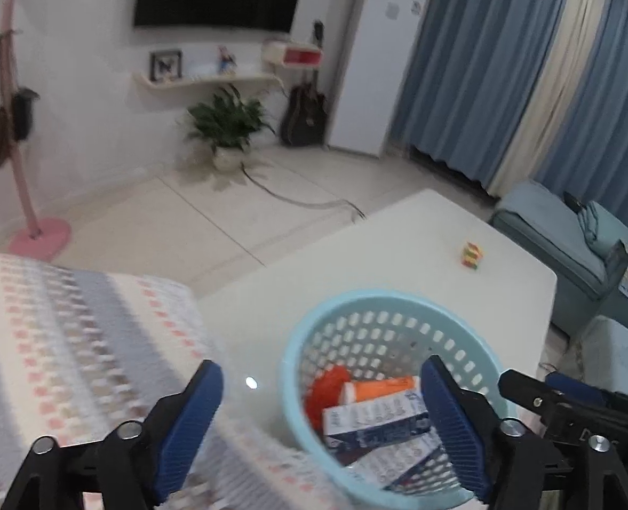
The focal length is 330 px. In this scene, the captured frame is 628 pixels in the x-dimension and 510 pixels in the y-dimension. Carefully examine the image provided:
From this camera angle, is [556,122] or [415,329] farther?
[556,122]

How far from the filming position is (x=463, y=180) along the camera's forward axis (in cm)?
259.5

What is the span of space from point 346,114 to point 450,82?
2.926 ft

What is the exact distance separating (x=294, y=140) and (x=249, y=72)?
68.5 cm

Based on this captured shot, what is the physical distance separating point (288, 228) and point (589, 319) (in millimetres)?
1601

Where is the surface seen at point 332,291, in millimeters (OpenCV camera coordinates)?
(41, 82, 739)

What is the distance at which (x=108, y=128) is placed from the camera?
4.558 ft

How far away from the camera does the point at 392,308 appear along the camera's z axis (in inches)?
15.98

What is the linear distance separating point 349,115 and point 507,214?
4.913ft

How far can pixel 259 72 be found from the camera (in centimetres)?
192.8

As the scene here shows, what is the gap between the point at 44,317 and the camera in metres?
0.169

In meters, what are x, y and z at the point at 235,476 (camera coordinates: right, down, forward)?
(-0.042, 0.113, 0.138)

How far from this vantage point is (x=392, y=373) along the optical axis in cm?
46.4

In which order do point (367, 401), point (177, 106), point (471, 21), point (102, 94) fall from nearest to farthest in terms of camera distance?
point (367, 401)
point (102, 94)
point (177, 106)
point (471, 21)

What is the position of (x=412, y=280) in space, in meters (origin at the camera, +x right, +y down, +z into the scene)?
(0.257, 0.065, 0.829)

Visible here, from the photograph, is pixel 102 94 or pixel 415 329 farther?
pixel 102 94

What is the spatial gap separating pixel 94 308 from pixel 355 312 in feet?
0.953

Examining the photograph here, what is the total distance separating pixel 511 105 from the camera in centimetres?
195.4

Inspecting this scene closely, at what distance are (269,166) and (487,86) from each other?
174.8 cm

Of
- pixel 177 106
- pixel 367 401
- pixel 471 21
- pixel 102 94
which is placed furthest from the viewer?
pixel 471 21

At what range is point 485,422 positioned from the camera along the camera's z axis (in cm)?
7.2

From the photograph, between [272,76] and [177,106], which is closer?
[177,106]

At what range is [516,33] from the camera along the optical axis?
168.4 cm
